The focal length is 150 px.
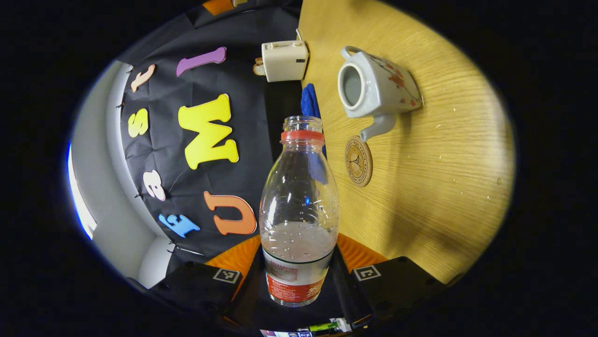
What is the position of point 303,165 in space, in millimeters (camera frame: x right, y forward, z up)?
(4, 94, 4)

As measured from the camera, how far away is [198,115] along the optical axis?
51.9 centimetres

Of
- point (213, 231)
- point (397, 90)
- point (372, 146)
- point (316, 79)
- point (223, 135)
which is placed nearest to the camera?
point (397, 90)

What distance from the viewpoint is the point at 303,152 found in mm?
95

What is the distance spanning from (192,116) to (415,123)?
777mm

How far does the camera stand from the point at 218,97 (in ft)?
1.66

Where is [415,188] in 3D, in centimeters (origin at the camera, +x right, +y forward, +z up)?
(14.9, 14.5, -2.7)

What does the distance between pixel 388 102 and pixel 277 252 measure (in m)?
0.15

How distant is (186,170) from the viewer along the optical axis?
59.5cm

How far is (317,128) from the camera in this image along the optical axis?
0.322 feet

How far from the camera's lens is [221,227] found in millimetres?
672

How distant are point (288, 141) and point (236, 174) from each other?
0.58 meters

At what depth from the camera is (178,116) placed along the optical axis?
0.51 m

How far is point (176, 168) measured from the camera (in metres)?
0.59

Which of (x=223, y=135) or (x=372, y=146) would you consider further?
(x=223, y=135)

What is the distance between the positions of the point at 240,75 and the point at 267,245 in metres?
0.70

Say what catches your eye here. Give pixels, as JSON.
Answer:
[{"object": "round wooden coaster", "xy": [359, 160]}]

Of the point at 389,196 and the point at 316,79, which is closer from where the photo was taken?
the point at 389,196
